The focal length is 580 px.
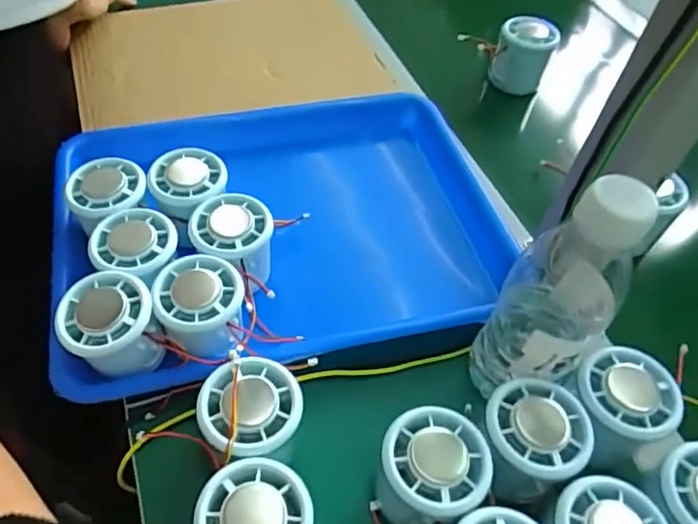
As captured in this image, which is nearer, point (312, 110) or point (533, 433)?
point (533, 433)

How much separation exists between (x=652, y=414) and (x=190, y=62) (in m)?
0.598

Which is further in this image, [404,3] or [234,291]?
[404,3]

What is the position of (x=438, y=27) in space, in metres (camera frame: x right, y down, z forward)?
(0.180, -0.473, 1.186)

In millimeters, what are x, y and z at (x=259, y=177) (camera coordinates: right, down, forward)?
(-84, -79, 541)

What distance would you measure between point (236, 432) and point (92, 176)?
0.733ft

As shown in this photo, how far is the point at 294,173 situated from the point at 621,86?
30.4 centimetres

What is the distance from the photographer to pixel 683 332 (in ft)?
3.634

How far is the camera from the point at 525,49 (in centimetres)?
58.9

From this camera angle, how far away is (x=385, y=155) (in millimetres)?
558

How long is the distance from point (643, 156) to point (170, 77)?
1.800ft

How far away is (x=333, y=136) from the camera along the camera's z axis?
1.792 ft

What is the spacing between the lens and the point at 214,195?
0.409m

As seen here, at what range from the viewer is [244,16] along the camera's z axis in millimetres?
671

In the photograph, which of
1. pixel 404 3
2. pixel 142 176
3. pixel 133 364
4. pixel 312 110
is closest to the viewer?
pixel 133 364

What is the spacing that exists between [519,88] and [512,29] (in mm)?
60

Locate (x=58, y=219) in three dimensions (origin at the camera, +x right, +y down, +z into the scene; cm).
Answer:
(-22.2, -3.2, 43.5)

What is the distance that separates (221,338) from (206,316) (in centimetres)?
2.2

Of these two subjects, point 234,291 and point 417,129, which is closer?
point 234,291

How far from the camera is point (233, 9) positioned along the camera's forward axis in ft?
2.182

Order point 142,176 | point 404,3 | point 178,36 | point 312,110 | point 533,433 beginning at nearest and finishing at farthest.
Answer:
point 533,433 → point 142,176 → point 312,110 → point 178,36 → point 404,3

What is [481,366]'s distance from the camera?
40.4 centimetres

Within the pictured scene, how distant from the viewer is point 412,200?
0.568m
